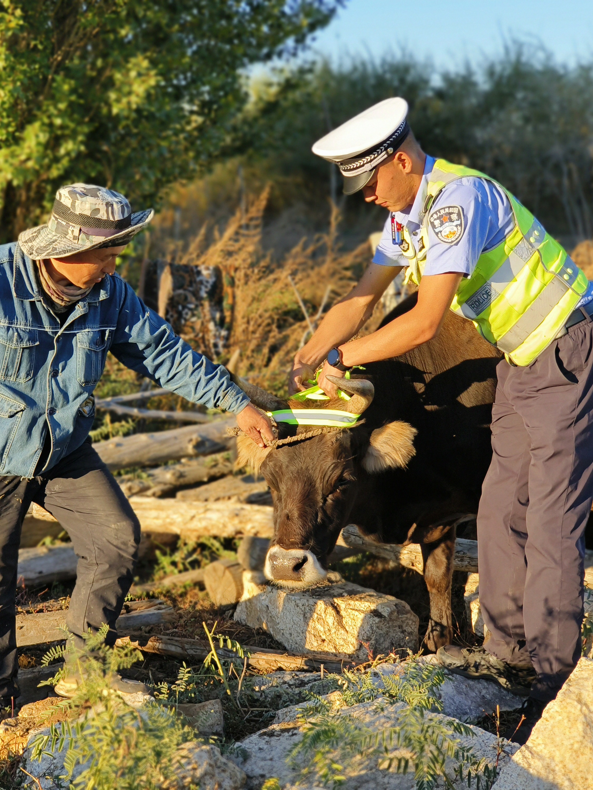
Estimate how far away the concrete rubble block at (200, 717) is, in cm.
353.7
